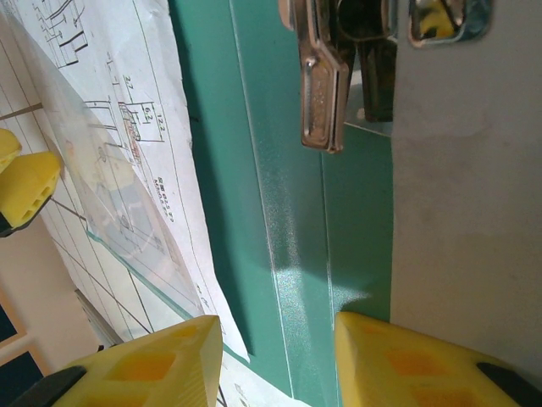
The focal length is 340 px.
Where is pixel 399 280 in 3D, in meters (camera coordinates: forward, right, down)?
(0.072, 0.028, 0.016)

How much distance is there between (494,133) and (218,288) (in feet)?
0.35

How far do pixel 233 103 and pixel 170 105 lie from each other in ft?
0.09

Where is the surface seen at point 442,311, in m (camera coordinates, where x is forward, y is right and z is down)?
(0.067, 0.035, 0.021)

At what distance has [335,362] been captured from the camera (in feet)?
0.33

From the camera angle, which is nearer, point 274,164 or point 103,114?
point 274,164

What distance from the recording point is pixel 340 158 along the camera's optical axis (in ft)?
0.23

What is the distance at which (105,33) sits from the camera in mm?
118

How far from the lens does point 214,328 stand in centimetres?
8.4

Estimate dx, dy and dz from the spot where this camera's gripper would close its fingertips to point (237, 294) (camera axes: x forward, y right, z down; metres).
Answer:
(0.038, -0.015, 0.000)

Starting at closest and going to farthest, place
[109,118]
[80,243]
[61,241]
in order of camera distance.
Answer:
[109,118] < [80,243] < [61,241]

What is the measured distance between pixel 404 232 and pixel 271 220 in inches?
1.58

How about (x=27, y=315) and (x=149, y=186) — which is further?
(x=27, y=315)

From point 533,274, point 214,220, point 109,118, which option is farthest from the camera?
point 109,118

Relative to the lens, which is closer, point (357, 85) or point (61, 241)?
point (357, 85)

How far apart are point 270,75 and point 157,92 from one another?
4.8 centimetres

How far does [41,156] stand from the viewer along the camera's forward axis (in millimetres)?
263

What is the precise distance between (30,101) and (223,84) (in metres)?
0.26

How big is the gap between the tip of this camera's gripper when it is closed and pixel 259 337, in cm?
4.3

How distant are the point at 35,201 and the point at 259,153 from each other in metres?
0.26

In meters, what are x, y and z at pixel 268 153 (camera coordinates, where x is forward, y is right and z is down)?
(0.085, 0.000, -0.014)

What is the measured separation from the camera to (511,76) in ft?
0.14

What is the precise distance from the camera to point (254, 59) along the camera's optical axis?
0.08m

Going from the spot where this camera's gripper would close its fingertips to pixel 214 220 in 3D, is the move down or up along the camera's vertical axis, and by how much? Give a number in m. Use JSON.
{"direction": "up", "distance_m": 0.029}

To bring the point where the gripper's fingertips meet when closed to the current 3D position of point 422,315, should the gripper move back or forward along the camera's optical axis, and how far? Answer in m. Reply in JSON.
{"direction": "back", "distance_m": 0.022}

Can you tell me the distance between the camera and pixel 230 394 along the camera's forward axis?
0.19m

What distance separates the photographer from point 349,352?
77mm
